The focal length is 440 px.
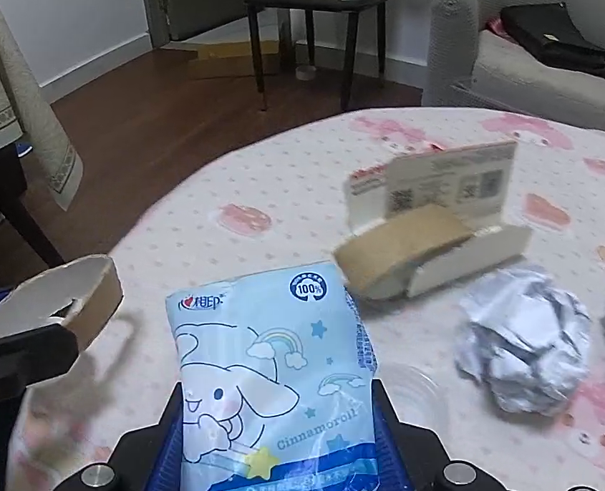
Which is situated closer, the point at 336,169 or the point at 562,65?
the point at 336,169

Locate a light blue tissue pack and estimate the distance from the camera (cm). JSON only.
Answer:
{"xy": [270, 395], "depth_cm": 10.5}

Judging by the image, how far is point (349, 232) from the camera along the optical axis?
8.66 inches

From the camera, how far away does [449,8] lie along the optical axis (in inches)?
30.68

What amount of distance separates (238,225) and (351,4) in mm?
1117

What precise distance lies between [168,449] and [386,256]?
110mm

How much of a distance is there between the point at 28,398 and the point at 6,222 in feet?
3.965

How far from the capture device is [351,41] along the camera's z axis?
1188mm

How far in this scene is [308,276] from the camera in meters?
0.129

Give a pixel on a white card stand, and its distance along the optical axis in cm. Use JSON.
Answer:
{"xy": [450, 180], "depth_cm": 19.1}

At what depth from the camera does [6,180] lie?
1109 millimetres

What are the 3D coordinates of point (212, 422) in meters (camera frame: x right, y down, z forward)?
(-0.022, 0.043, 0.099)

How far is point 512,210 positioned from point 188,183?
19.0 centimetres

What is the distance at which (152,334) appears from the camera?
175 mm

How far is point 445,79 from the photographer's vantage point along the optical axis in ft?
3.009

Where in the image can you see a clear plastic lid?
[412,383]

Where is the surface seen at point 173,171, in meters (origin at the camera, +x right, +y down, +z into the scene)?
(-0.365, -0.215, 1.210)

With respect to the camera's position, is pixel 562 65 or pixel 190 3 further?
pixel 190 3

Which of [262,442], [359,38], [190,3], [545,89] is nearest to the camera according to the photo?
[262,442]

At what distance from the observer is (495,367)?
134mm
